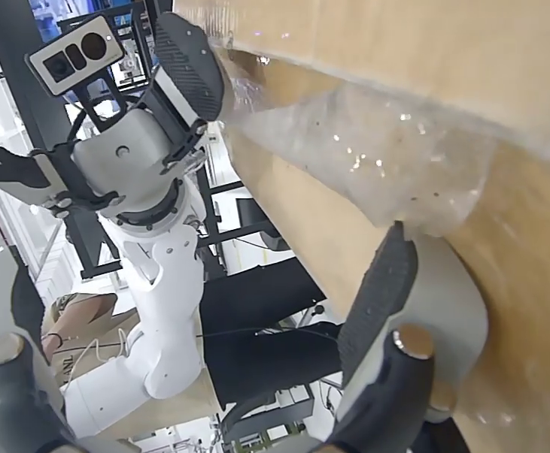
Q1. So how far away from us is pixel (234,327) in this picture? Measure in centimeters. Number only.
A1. 91.2

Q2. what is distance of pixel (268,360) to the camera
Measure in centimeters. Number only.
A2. 89.0

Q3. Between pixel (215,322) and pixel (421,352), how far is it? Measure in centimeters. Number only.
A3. 87.3

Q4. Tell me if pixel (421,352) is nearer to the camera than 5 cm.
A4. no

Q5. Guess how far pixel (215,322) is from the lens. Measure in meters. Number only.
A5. 0.900

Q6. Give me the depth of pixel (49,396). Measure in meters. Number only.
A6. 0.067

